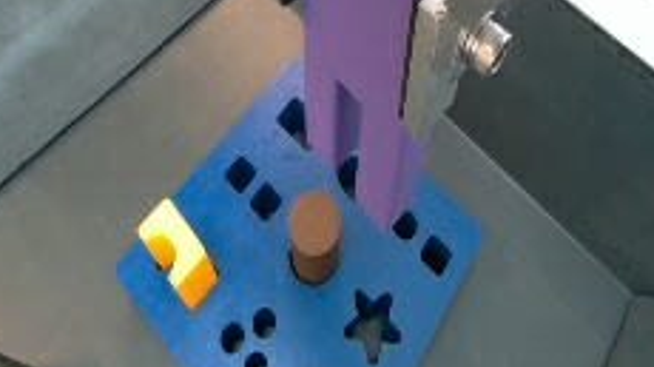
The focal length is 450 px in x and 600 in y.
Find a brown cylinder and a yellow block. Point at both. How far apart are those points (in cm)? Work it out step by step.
Brown cylinder: at (314, 226), depth ~ 33.8 cm
Yellow block: at (166, 231), depth ~ 33.2 cm
Offset across the image ~ 11.1 cm
Depth offset = 33.8 - 33.2 = 0.6 cm
Distance = sqrt(offset across the image**2 + depth offset**2) = sqrt(11.1**2 + 0.6**2) = 11.1 cm
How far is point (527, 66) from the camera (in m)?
0.415
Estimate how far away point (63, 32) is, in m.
0.469
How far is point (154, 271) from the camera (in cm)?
37.1
